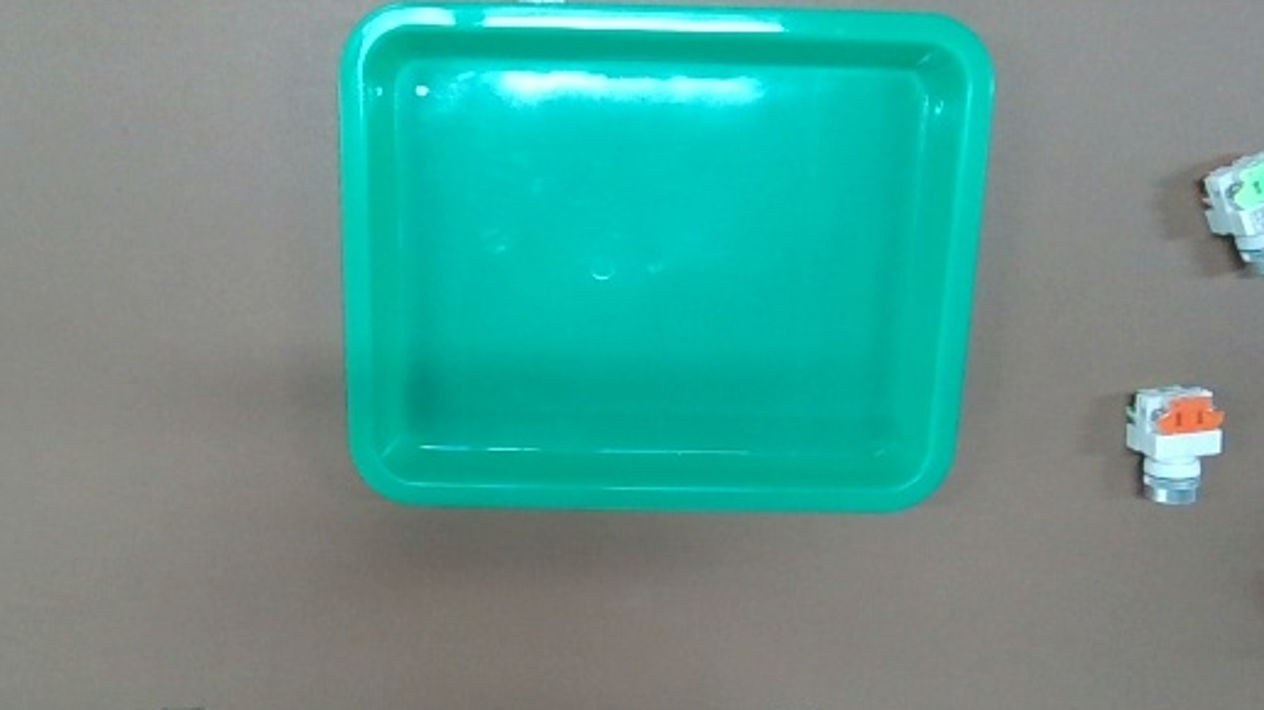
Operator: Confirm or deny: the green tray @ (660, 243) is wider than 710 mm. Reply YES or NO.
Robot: NO
